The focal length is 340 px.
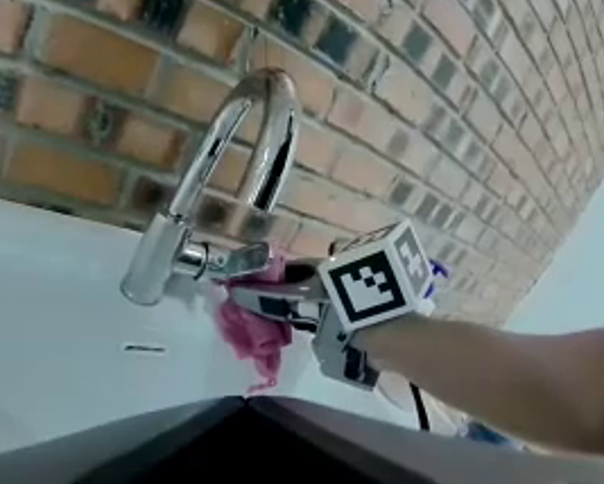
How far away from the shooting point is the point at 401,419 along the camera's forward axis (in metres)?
0.45

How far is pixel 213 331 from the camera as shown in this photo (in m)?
0.37

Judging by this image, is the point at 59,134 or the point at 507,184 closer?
the point at 59,134

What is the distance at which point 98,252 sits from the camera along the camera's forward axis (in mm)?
325

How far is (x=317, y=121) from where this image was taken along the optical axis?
1.315 ft

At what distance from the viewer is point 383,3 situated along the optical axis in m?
0.35

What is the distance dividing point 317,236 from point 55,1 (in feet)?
1.41

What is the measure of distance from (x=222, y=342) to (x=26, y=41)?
36.7 cm

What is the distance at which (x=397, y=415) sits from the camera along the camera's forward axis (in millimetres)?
448

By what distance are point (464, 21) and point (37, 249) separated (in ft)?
2.01

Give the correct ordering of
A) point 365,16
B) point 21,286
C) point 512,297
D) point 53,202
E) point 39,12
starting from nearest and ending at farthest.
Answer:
1. point 39,12
2. point 21,286
3. point 53,202
4. point 365,16
5. point 512,297

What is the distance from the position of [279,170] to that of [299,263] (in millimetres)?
229

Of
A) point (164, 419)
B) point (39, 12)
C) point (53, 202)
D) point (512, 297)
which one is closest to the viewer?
point (164, 419)

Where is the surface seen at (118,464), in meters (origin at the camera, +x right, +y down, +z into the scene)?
(-0.036, 0.048, 0.058)

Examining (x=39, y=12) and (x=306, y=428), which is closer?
(x=306, y=428)

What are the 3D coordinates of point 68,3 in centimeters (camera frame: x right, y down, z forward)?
(-19.2, -20.8, 20.9)

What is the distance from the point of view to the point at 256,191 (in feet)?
0.58

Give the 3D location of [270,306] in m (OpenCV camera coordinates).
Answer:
(-0.031, 0.066, 0.343)

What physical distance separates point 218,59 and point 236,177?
138 millimetres

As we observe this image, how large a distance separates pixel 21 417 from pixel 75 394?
1.96 inches

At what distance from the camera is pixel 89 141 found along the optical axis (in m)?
0.28

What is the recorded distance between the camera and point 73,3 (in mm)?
211
